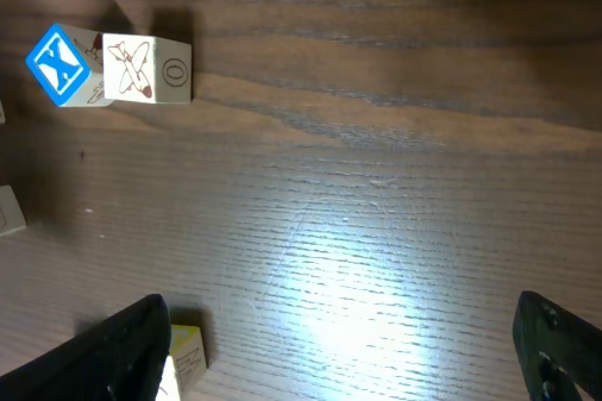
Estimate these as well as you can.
The cream picture block near (x=149, y=61) is the target. How far do I shift sideways and vertically to align, in mm?
Answer: left: 85mm, up: 50mm
How far do I shift left or right to line up with the blue-faced cube near (x=64, y=61), in mm?
Answer: left: 132mm
If the gripper moves 50mm in the direction it points, is it still short of the cream picture block near (x=149, y=61), or not?
Answer: yes
How far forward must the end effector still travel before its fingertips come level with the blue-faced cube near (x=64, y=61), in mm?
Answer: 122mm
